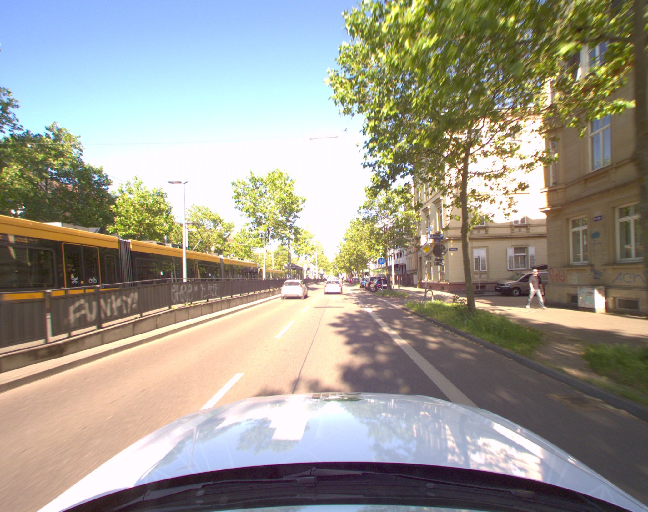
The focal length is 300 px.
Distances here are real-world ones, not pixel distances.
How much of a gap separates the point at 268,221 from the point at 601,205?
19860 mm

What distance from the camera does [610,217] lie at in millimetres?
10525

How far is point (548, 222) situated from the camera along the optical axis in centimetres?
1367

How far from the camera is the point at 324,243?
59.1m

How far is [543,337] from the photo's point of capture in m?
7.14

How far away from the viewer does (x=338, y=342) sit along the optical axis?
23.1ft

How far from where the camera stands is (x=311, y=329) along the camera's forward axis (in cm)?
889

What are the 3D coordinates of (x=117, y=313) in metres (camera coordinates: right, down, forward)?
(-4.97, 1.39, 7.38)

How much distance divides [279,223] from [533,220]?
70.6ft

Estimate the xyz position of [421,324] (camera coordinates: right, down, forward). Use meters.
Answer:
(3.23, 2.24, 9.76)

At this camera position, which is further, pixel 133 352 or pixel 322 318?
pixel 322 318

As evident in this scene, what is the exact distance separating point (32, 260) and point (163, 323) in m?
6.98

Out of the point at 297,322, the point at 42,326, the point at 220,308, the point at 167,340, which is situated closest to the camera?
the point at 42,326

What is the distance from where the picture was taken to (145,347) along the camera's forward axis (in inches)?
269

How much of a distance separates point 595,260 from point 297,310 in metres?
12.0

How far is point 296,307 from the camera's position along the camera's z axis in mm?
15697

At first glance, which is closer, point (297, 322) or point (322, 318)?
point (297, 322)

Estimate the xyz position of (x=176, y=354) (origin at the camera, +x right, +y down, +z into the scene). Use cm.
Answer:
(-302, 200, 618)

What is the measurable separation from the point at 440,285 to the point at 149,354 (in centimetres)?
2603

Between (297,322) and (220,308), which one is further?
(220,308)

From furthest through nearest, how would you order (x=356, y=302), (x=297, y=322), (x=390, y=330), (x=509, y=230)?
(x=509, y=230), (x=356, y=302), (x=297, y=322), (x=390, y=330)

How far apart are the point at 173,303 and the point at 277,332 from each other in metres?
3.74

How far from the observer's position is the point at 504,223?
2540 cm
